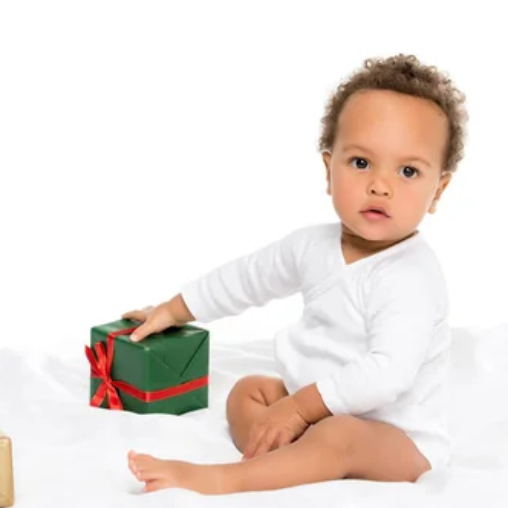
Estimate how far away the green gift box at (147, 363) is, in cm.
243.9
